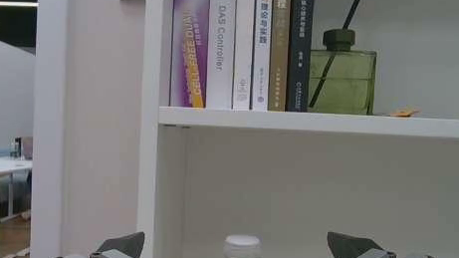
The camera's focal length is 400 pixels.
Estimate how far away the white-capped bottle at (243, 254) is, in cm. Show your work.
Physical span ≈ 4.1 cm
Opposite edges: (224, 254), (261, 254)
Span in pixels = 261 - 224 = 37 px
Depth = focal length * physical span / span in pixels = 400 * 4.1 / 37 = 44.3 cm
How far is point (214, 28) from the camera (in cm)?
45.4
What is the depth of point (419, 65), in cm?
61.6
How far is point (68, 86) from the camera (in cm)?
65.5
